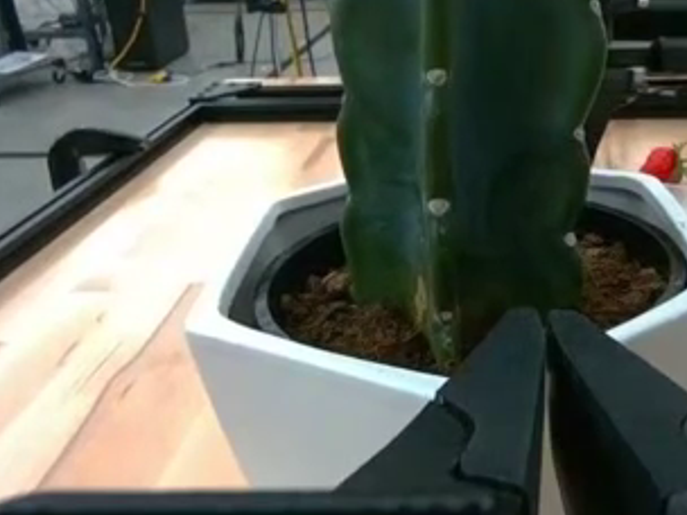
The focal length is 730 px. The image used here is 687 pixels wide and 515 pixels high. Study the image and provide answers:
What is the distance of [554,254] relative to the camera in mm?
173

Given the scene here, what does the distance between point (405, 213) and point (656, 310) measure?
0.221 feet

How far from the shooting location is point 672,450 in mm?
61

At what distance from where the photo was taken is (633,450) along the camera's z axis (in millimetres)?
62

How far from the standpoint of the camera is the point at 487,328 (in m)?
0.179

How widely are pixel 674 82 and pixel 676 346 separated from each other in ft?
2.188

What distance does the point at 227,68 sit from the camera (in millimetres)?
3949

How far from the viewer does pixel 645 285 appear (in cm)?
18.8

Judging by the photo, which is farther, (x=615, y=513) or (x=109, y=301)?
(x=109, y=301)

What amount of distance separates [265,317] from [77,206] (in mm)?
454

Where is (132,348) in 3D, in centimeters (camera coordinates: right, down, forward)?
(-11.3, 4.9, 43.3)

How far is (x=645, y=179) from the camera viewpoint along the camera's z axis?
8.74 inches

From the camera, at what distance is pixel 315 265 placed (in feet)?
0.736

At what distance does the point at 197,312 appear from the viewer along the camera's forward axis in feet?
0.610

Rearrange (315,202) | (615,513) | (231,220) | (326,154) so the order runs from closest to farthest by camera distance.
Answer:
(615,513) < (315,202) < (231,220) < (326,154)

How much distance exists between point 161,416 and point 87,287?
0.508 ft

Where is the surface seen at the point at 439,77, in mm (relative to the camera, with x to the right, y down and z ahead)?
(21, -39, 154)

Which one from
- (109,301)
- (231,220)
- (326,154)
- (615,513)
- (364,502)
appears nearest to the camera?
(364,502)

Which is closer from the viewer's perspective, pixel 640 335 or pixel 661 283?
pixel 640 335

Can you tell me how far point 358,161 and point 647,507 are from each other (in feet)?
0.472

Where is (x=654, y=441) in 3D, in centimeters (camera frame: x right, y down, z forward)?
(2.8, 1.7, 6.3)

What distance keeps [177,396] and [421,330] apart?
22.3cm

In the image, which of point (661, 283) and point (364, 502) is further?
point (661, 283)
